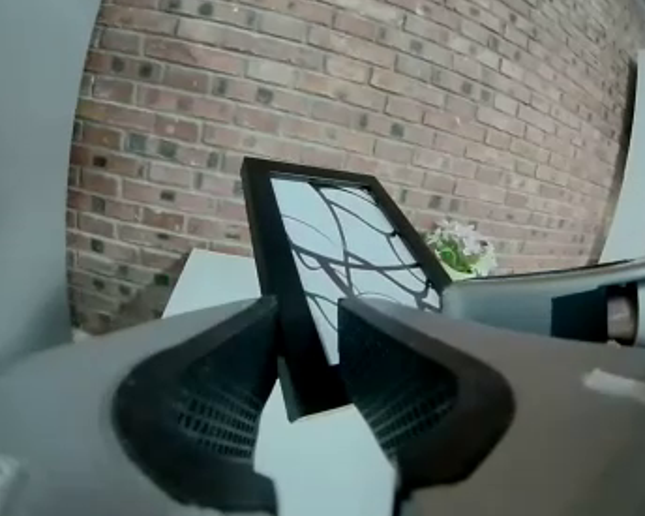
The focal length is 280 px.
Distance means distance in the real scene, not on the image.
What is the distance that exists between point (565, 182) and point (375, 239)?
49.16 inches

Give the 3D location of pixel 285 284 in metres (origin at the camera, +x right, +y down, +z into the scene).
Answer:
(-0.015, 0.011, 0.124)

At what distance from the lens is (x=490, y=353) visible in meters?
0.069

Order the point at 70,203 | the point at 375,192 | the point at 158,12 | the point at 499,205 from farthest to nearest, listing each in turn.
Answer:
1. the point at 499,205
2. the point at 70,203
3. the point at 158,12
4. the point at 375,192

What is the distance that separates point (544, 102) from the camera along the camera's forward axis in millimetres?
750

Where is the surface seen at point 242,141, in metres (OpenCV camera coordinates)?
(-0.186, -0.262, 0.597)

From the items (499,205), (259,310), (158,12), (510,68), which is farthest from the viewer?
(499,205)

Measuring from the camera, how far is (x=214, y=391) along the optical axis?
0.075m

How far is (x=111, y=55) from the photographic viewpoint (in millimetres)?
429

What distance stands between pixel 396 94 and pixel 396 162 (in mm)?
179

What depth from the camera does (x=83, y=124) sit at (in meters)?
0.487

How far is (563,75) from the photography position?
0.725 m

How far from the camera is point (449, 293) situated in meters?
0.144

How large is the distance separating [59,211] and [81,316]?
1.263 feet

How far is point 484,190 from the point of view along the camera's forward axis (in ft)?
2.723

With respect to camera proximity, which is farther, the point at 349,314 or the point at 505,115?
the point at 505,115

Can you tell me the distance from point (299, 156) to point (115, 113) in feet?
1.499

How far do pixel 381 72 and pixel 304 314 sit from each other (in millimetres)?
685

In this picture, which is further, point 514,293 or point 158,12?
point 158,12

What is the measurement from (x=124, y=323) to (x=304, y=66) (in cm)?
86.7

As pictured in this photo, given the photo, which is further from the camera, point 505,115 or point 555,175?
point 555,175

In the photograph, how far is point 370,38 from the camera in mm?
544

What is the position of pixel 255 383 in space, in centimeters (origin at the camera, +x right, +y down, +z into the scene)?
(-2.2, 4.5, 10.1)
